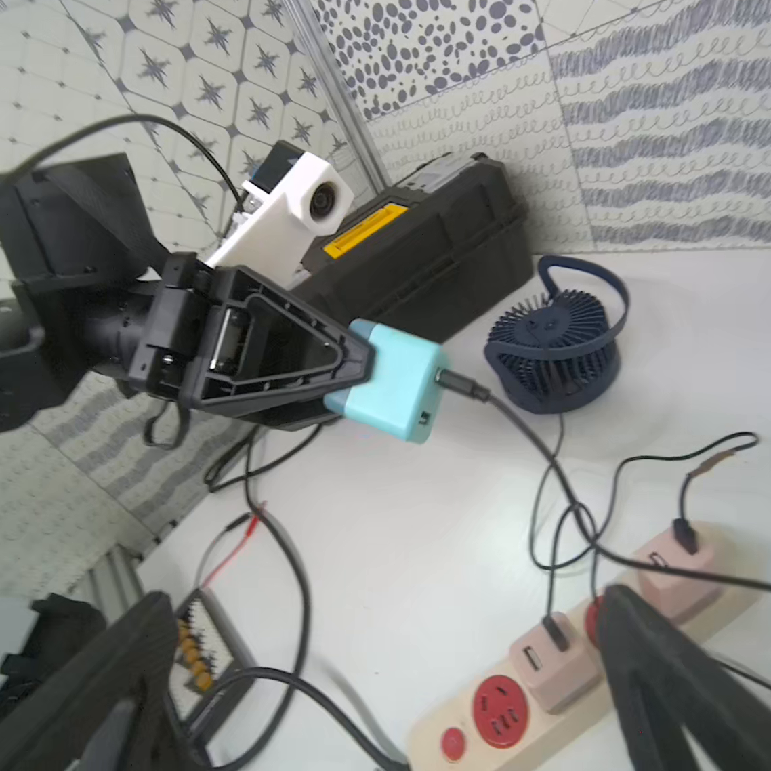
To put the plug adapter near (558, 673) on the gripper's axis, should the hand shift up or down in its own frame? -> down
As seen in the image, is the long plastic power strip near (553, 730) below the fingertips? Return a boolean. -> True
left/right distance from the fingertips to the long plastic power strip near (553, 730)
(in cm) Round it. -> 11 right
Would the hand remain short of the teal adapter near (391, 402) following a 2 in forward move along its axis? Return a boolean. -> True
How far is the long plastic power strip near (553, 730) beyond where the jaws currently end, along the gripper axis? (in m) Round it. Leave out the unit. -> 0.10
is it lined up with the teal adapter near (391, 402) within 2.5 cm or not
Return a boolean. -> True
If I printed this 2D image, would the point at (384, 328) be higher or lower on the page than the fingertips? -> Higher
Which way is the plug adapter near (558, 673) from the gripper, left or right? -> right
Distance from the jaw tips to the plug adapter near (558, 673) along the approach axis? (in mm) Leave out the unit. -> 111
